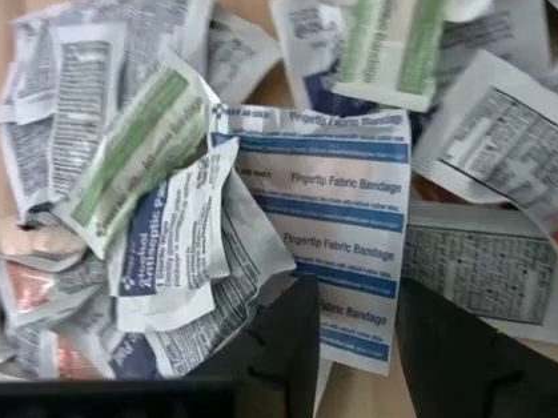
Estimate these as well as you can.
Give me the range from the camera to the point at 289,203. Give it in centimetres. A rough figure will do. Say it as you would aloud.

Ten centimetres.

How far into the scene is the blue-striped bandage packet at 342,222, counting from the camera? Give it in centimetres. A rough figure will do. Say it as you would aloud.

Ten centimetres.

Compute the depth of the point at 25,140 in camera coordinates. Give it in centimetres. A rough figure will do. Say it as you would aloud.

Fifteen centimetres.

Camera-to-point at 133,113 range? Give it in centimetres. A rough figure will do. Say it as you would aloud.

Twelve centimetres.

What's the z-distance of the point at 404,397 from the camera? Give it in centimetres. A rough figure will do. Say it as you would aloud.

Ten centimetres.

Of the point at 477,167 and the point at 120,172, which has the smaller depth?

The point at 477,167.

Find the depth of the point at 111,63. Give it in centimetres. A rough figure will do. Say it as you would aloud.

Thirteen centimetres.

